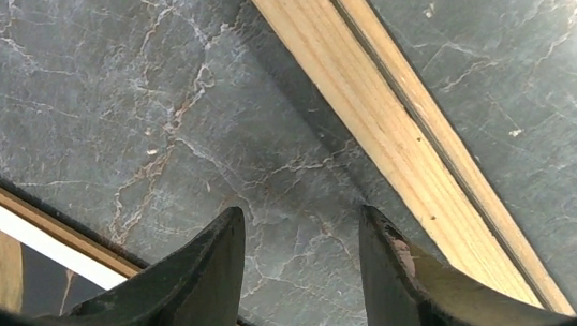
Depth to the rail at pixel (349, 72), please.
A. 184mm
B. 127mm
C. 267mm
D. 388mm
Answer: B
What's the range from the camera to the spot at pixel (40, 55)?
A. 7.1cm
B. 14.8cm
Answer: B
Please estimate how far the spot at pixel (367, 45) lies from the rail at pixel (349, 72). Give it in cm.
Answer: 0.9cm
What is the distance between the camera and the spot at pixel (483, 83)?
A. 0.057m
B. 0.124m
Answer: B
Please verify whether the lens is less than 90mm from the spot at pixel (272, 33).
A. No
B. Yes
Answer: A
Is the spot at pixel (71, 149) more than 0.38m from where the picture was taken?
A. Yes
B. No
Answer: B
